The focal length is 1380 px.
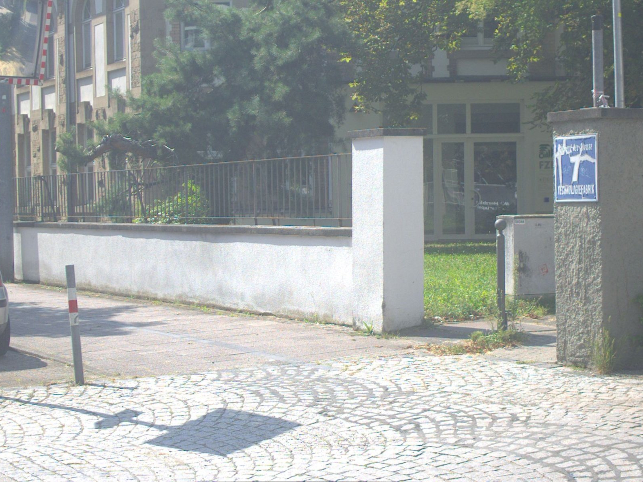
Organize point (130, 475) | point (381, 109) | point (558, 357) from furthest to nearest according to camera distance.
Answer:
point (381, 109)
point (558, 357)
point (130, 475)

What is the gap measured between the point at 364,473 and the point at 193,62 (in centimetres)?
2089

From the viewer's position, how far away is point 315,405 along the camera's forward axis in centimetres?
943

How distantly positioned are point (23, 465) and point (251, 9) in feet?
87.8

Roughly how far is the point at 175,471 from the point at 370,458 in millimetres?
1111

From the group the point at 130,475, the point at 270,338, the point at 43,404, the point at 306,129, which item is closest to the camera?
the point at 130,475

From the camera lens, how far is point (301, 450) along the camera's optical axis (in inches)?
325

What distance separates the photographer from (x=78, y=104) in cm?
3877

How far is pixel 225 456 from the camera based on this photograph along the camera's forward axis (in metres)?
8.16

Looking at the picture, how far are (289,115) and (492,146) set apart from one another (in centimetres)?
1007

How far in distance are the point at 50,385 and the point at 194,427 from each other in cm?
230

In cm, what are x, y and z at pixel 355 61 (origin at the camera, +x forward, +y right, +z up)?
(2997, 73, 388)

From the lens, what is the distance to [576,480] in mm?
7242

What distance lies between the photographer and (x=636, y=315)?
1034 centimetres

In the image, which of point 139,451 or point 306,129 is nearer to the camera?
point 139,451

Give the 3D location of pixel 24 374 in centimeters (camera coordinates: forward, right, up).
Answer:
(1154, -250, -112)

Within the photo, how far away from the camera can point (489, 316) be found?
1396cm

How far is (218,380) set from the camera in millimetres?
10650

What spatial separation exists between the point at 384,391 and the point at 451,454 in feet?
6.43

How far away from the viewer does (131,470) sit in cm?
773

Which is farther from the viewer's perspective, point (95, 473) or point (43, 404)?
point (43, 404)

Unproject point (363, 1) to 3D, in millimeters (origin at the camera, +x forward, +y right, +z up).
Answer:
(27510, 842, 4745)

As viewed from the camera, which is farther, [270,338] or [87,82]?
[87,82]
